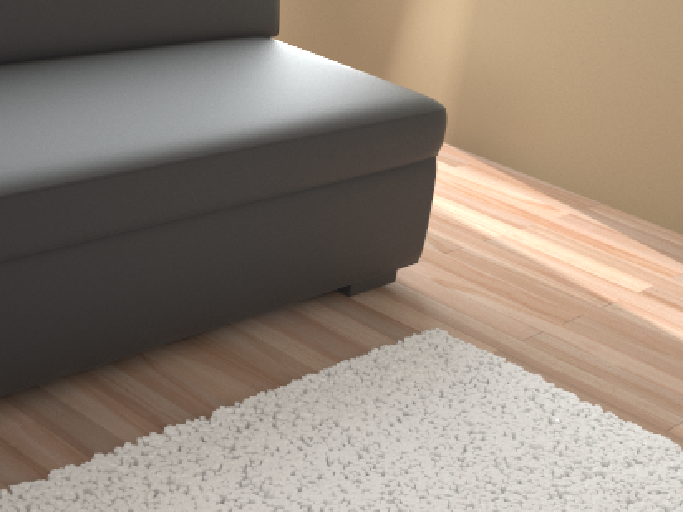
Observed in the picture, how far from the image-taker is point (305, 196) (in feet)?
10.0

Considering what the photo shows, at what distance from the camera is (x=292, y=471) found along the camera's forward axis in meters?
2.56

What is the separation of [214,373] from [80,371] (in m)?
0.27

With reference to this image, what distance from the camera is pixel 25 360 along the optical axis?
2606 millimetres

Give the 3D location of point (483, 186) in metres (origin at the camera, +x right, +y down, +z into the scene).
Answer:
(0.41, -0.21, 4.27)

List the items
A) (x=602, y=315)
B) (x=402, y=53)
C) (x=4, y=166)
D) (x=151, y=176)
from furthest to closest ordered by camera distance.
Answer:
(x=402, y=53)
(x=602, y=315)
(x=151, y=176)
(x=4, y=166)

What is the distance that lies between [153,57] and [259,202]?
51 centimetres

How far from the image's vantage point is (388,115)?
3153 mm

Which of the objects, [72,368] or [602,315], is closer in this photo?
[72,368]

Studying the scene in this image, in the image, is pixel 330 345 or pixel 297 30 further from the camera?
pixel 297 30

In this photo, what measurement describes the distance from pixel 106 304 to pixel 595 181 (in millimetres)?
1986

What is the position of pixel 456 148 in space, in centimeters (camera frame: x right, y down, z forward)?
(36, -34, 458)

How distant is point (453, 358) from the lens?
307 centimetres

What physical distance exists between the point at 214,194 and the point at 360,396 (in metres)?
0.48

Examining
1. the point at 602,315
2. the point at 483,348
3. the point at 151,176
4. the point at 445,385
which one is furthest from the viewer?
the point at 602,315

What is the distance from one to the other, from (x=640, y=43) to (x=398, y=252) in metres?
1.16

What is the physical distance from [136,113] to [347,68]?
0.73 m

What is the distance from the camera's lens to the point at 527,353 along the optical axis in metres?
3.24

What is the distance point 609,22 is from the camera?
4.14m

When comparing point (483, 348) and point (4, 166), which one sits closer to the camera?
point (4, 166)

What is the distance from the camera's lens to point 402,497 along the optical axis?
100 inches

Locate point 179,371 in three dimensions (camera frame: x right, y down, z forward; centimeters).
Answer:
(-32, 23, 291)

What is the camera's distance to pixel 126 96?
2.93 metres
